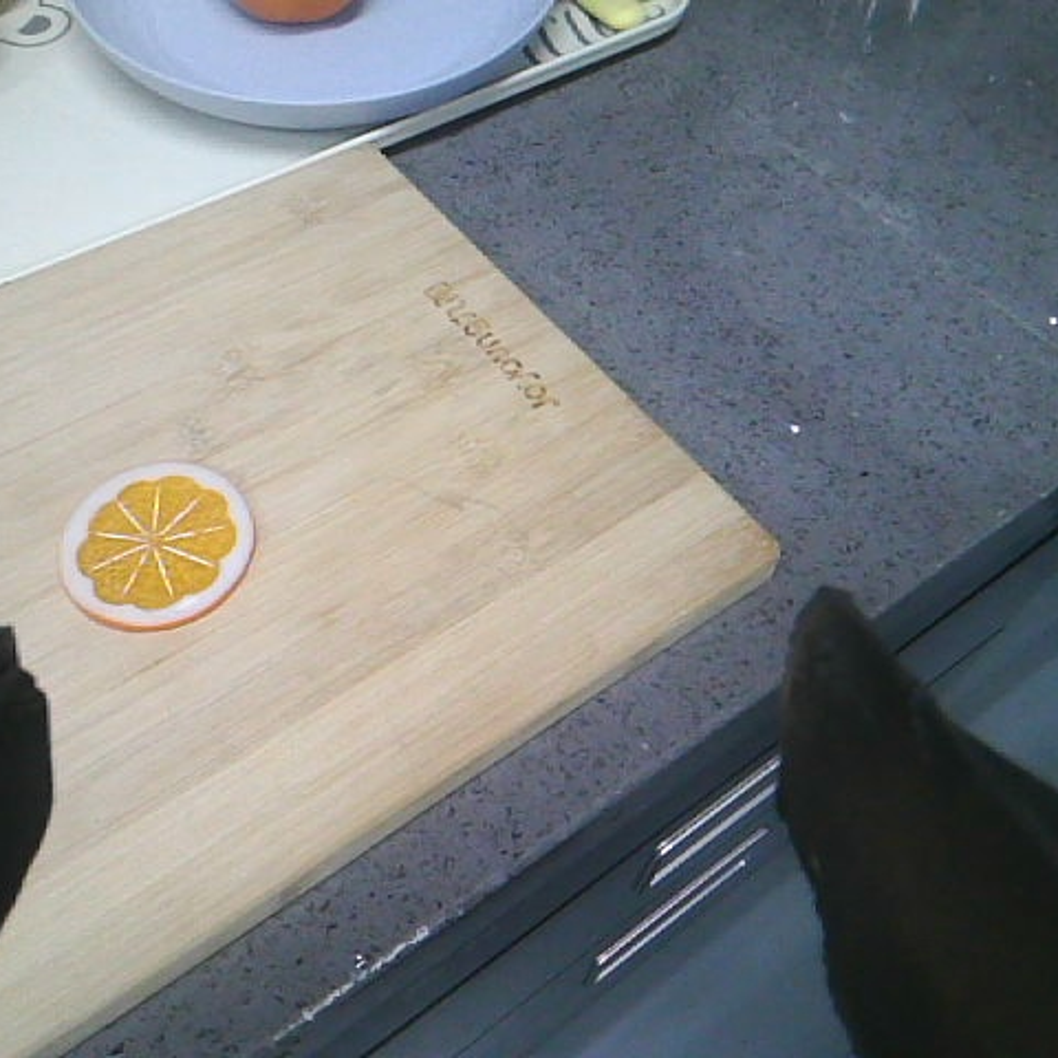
Input: I need the width of the orange slice @ 159,541.
(a) 6 cm
(b) 3 cm
(c) 11 cm
Output: a
Input: which is deeper the plate @ 384,60 or the cutting board @ 488,534
(a) the plate
(b) the cutting board
Output: a
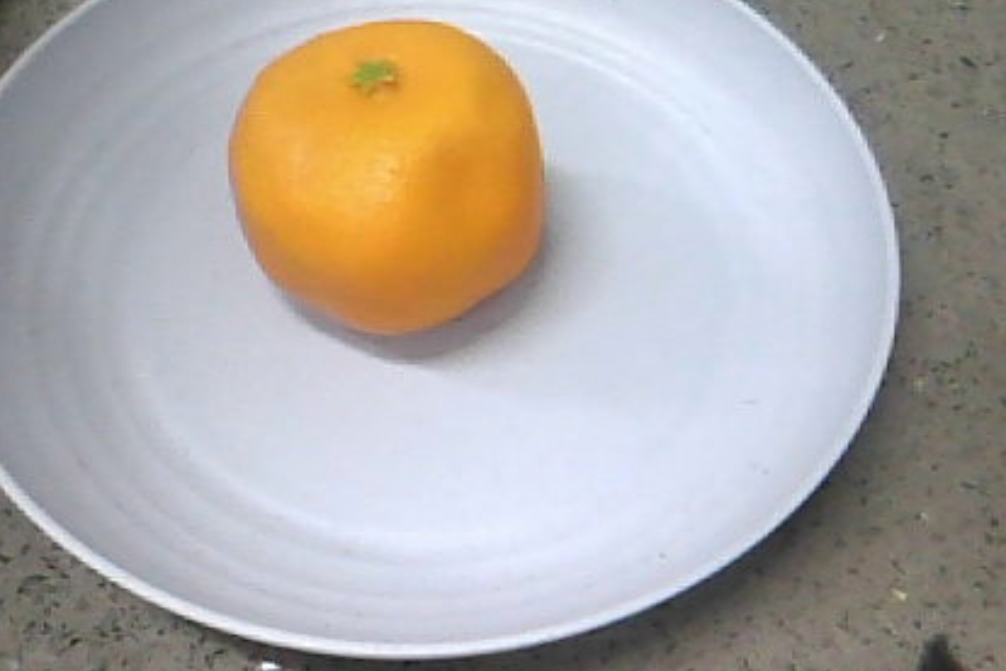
Input: I need the width of the orange @ 382,142.
(a) 10 cm
(b) 5 cm
(c) 15 cm
(d) 7 cm
Output: d
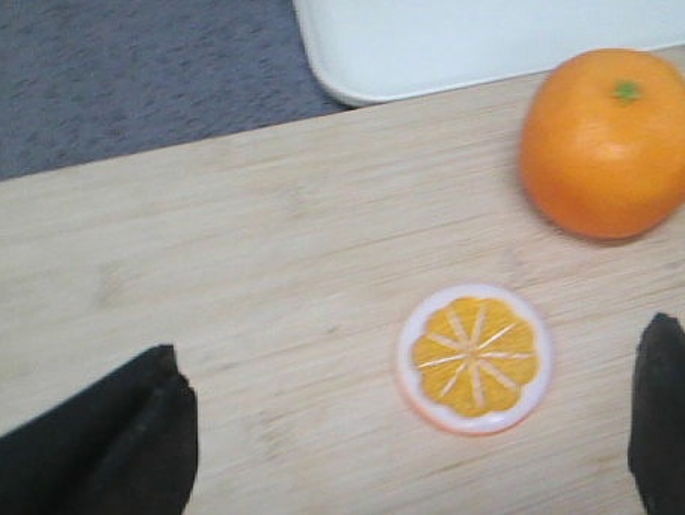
Input: I need the width of the fruit @ 473,346.
(a) 11 cm
(b) 6 cm
Output: b
